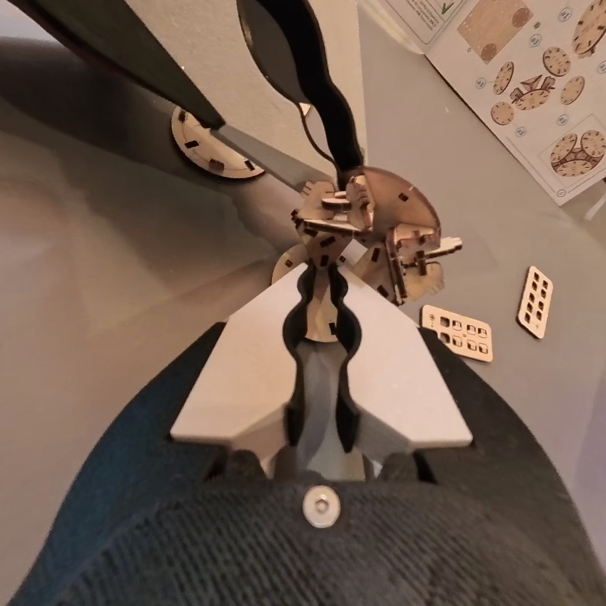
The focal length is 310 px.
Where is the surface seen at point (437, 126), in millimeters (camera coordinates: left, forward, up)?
(-107, 232, 140)

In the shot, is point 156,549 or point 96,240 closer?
point 156,549

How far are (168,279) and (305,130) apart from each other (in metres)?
0.08

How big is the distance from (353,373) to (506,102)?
0.29 m

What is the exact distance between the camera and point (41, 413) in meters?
0.11

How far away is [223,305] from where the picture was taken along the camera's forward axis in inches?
5.62

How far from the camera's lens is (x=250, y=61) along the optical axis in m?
0.09

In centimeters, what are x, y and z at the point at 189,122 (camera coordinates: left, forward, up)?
(5.7, 15.8, 9.2)

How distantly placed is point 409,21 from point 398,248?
9.85 inches

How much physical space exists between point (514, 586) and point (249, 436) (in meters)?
0.05

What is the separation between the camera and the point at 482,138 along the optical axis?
25.0cm

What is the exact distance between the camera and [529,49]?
0.22 m

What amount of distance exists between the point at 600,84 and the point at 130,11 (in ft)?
1.03

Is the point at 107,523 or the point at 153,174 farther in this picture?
the point at 153,174

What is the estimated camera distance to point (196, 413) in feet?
0.23

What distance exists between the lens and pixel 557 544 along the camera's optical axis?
4.8 cm

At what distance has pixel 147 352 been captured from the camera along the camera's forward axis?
0.13 m

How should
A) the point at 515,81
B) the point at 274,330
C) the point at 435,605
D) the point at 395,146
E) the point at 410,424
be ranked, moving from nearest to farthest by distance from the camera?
1. the point at 435,605
2. the point at 410,424
3. the point at 274,330
4. the point at 395,146
5. the point at 515,81

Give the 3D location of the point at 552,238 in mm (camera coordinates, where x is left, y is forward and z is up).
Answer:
(-214, 247, 56)

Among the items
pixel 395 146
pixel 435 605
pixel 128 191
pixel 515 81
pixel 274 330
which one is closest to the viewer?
pixel 435 605

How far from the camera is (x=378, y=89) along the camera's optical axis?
0.718 feet

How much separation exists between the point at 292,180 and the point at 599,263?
12.33 inches

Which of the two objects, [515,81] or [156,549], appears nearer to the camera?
[156,549]
